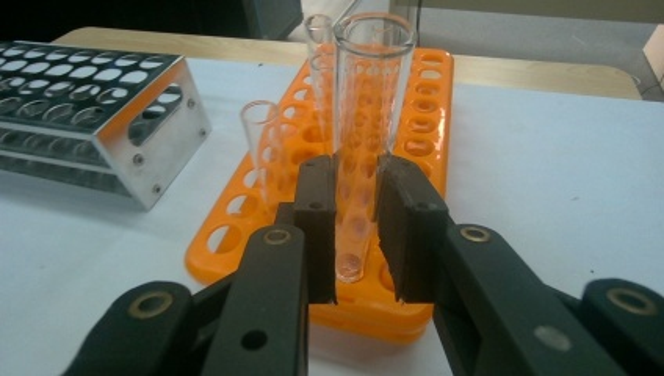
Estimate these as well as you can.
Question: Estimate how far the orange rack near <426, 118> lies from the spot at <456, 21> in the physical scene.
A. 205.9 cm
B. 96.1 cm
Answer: A.

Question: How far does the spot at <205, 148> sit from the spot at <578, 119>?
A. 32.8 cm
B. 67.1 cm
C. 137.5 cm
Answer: A.

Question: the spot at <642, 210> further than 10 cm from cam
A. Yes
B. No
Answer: A.

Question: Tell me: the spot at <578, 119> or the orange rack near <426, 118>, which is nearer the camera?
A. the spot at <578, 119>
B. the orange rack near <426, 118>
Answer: B.

